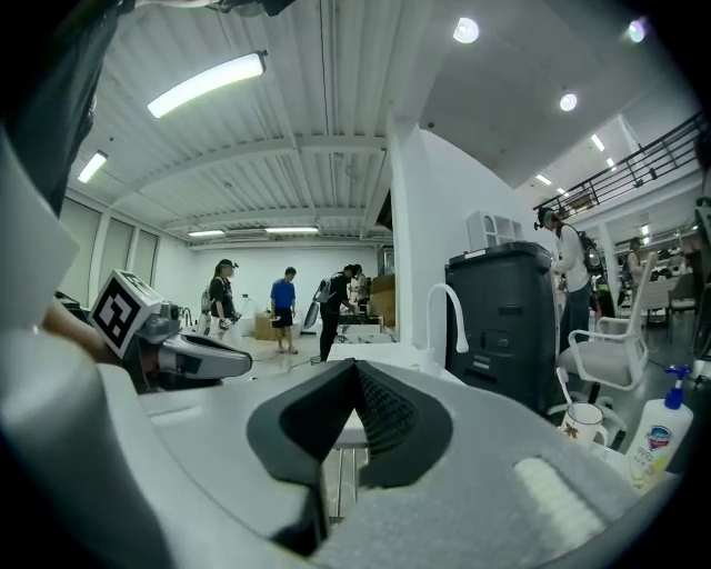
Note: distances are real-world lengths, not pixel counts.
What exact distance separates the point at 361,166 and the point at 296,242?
2404mm

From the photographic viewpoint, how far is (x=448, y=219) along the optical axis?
6.460 feet

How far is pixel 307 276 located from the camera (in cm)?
395.2

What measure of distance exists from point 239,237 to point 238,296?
1.467 meters

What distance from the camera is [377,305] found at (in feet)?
6.995

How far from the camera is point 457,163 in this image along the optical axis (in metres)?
2.096

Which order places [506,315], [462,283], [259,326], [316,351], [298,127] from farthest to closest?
[259,326], [316,351], [298,127], [462,283], [506,315]

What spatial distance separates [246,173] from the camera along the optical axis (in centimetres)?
201.8

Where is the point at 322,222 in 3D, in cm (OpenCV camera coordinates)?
(-74.9, -129.2, 368.3)

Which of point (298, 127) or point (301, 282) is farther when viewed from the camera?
point (301, 282)

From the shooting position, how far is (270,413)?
0.049m

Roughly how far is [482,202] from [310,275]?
371.1 centimetres

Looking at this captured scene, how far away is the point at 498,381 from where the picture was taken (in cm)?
59.9

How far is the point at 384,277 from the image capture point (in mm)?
2048

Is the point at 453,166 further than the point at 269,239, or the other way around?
the point at 269,239

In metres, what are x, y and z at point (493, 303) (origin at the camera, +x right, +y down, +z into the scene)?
(0.687, 0.123, 0.692)

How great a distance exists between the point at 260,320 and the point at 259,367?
64.25 inches

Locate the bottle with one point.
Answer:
(657, 428)

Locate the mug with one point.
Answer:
(584, 422)
